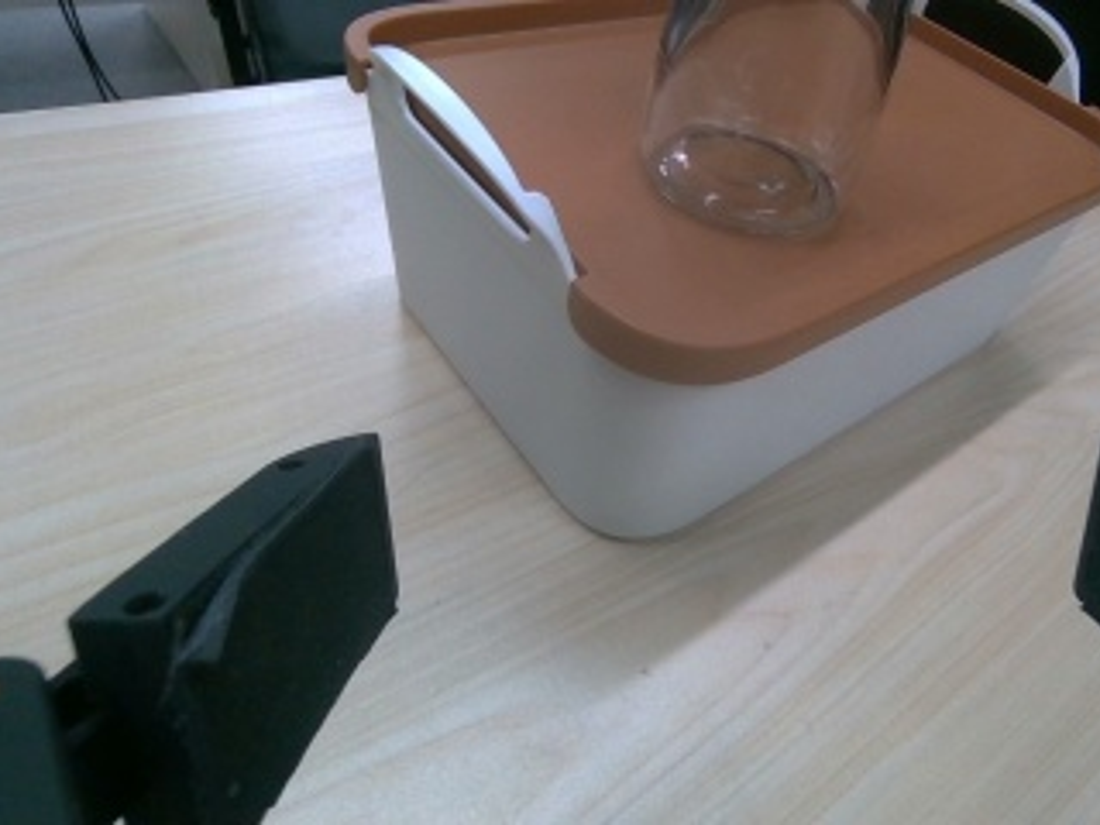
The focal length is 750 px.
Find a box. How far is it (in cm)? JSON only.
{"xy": [689, 403], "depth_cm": 18.7}
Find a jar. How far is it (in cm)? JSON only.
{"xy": [764, 115], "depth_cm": 19.4}
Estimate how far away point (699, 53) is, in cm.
19.1
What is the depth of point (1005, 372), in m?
0.34
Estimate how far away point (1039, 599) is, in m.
0.26
